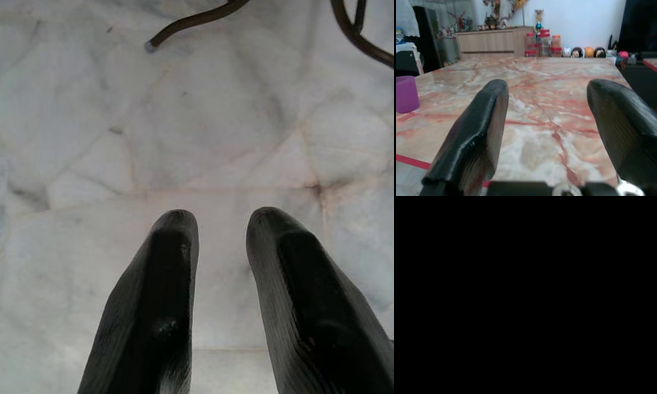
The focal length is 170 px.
- Is the surface at (465, 70) nearer than 40 cm to the camera or not?
- No.
- Determine whether the surface at (437, 87) is located at a distance greater than 77 cm from the camera.
- No.
- what's the real distance the cup located at (405, 93) to the surface at (485, 112)
- I get 45.3 cm.
